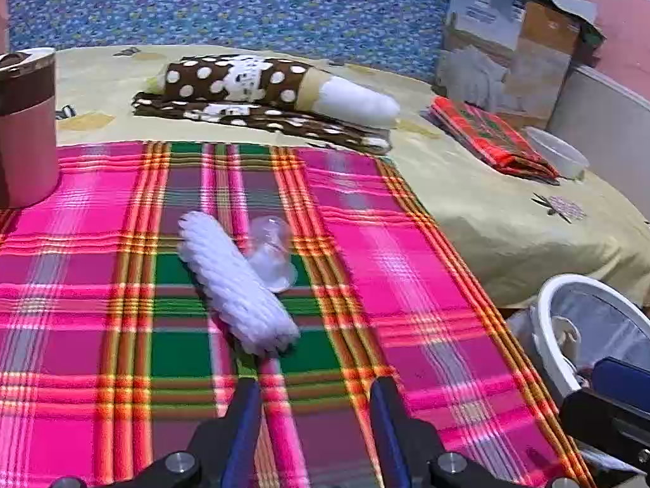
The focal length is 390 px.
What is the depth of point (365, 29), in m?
1.178
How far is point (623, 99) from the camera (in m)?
0.852
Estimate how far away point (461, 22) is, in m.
1.067
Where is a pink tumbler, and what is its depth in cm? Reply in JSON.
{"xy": [11, 115], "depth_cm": 21.3}
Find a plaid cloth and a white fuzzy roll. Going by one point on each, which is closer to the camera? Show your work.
Plaid cloth: pixel (478, 130), depth ≈ 86.9 cm
White fuzzy roll: pixel (250, 310), depth ≈ 21.0 cm
Comparison: 21.0 < 86.9
Closer: white fuzzy roll
